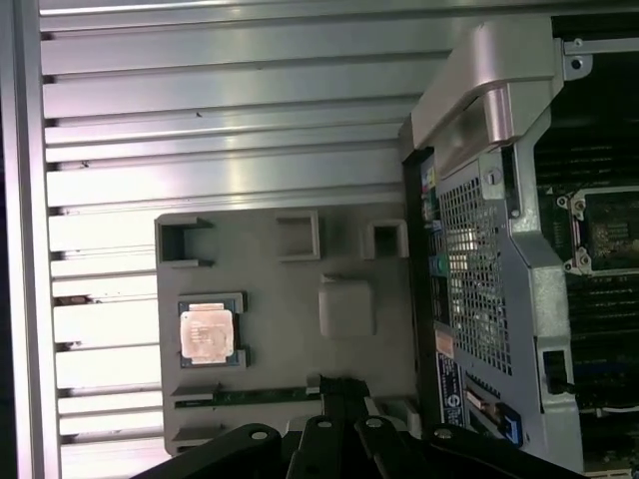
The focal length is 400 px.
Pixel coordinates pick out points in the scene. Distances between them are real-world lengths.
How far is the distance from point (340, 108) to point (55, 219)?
0.271 meters

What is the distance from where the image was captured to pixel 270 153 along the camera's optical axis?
35.1 centimetres

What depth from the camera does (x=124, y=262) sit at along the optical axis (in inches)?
13.57

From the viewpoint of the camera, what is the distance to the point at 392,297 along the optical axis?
1.126 feet

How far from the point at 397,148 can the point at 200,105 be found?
181 mm

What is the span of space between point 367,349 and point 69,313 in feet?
0.858

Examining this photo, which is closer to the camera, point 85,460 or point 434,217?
point 434,217

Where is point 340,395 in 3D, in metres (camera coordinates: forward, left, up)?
(0.151, -0.009, -0.058)

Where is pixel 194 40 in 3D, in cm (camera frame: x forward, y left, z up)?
(35.4, 11.1, 18.5)

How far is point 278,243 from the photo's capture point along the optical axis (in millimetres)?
341

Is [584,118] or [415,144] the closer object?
[415,144]

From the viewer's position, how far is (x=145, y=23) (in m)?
0.353

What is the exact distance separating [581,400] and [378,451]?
244mm

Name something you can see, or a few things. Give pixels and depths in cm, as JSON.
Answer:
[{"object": "cpu", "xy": [207, 332], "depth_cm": 32.3}]

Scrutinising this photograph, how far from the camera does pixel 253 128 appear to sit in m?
0.352

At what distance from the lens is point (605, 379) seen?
305 millimetres

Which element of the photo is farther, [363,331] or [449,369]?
[449,369]

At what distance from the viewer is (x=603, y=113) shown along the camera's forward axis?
1.025 feet
